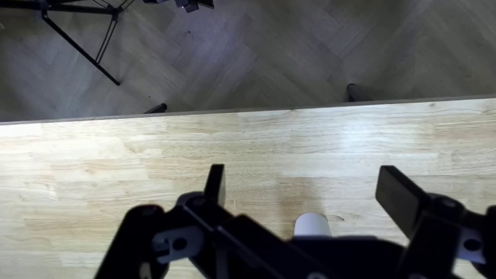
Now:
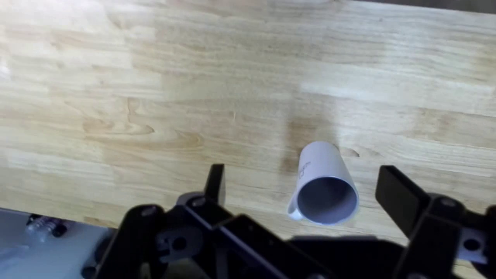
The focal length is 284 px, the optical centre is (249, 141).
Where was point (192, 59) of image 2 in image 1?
[193, 166]
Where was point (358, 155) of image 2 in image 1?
[343, 220]
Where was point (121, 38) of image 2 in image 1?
[137, 159]
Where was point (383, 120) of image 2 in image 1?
[356, 189]
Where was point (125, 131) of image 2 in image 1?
hidden
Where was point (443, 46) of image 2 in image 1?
[386, 129]
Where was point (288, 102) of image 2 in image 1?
[275, 186]
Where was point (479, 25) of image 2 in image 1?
[409, 111]
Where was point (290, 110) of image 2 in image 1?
[277, 192]
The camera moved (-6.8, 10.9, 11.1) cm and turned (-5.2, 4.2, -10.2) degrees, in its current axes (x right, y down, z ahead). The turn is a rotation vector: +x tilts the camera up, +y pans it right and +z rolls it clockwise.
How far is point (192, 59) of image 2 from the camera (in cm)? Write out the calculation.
Match in image 1: (193, 166)
Lens distortion: small
Corrected for the turn = (193, 166) rotated by (5.2, -4.2, 10.2) degrees = (170, 128)
Shift in y = 128 - 59 = 69 px
Pixels from centre = 128 - 141 = -13 px
Depth = (focal length · move down - pixels from centre · move ahead) / shift = (284 · 10.9 - (-13) · 11.1) / 69 = (3095.6 - (-144.3)) / 69 = 3239.9 / 69 = 47.0 cm
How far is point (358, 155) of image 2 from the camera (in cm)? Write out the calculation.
Match in image 1: (343, 220)
Lens distortion: small
Corrected for the turn = (343, 220) rotated by (5.2, -4.2, 10.2) degrees = (306, 205)
Shift in x = 306 - 358 = -52 px
Pixels from centre = 306 - 249 = 57 px
Depth = (focal length · move right - pixels from centre · move ahead) / shift = (284 · (-6.8) - 57 · 11.1) / (-52) = (-1931.2 - 632.7) / (-52) = -2563.9 / (-52) = 49.3 cm
